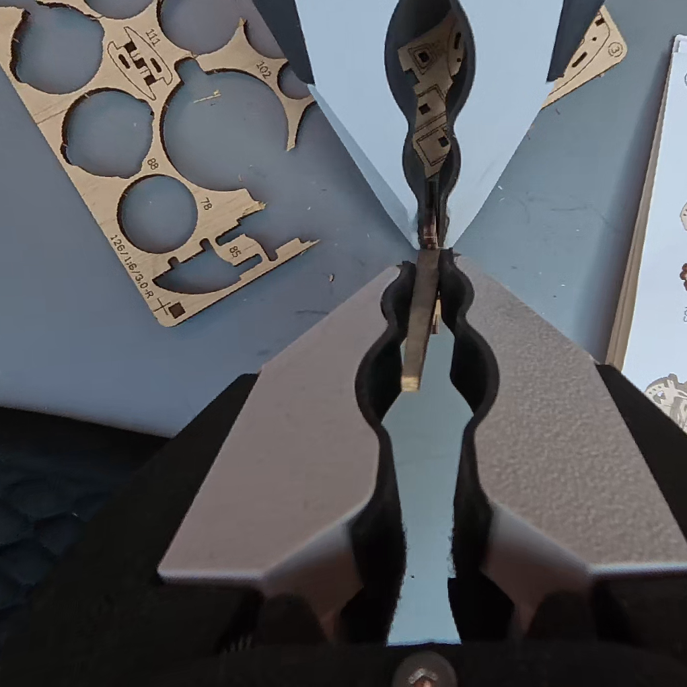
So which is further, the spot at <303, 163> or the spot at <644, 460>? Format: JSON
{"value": "spot at <303, 163>"}
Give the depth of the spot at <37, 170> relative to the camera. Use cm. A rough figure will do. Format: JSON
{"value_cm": 20}
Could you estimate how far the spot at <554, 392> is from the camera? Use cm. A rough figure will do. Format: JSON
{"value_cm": 9}
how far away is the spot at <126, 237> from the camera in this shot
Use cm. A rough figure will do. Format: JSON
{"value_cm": 20}
